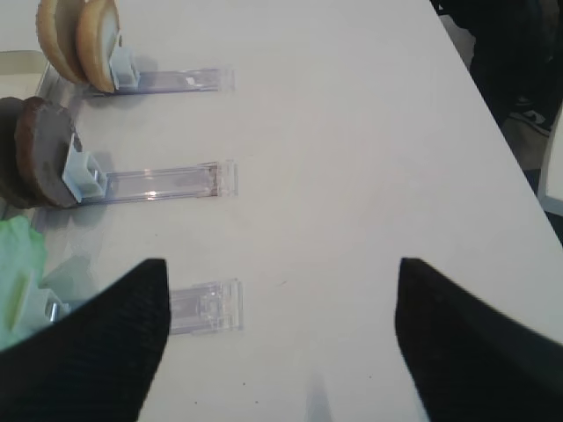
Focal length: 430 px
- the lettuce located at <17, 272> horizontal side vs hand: left
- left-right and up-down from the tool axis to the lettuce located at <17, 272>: left 6.9 in / down 3.3 in
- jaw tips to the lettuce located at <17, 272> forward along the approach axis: 5.7 in
